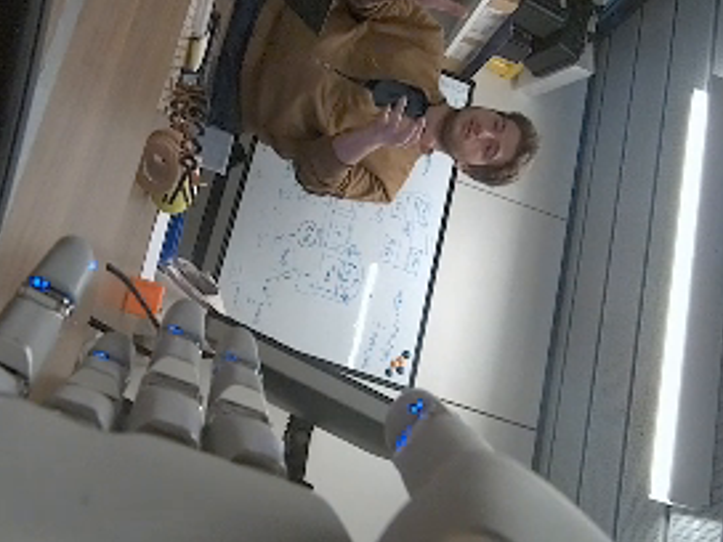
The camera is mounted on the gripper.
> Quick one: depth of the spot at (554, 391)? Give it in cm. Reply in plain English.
The estimated depth of the spot at (554, 391) from the camera is 242.4cm.
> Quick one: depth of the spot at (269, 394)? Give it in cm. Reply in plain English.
The estimated depth of the spot at (269, 394) from the camera is 61.8cm.
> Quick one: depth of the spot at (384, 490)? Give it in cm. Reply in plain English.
The estimated depth of the spot at (384, 490) from the camera is 221.2cm.
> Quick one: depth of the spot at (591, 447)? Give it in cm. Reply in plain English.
The estimated depth of the spot at (591, 447) from the camera is 216.7cm.
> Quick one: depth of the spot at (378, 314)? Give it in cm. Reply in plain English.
The estimated depth of the spot at (378, 314) from the camera is 212.7cm.
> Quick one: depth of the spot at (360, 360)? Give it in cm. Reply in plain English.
The estimated depth of the spot at (360, 360) from the camera is 207.4cm.
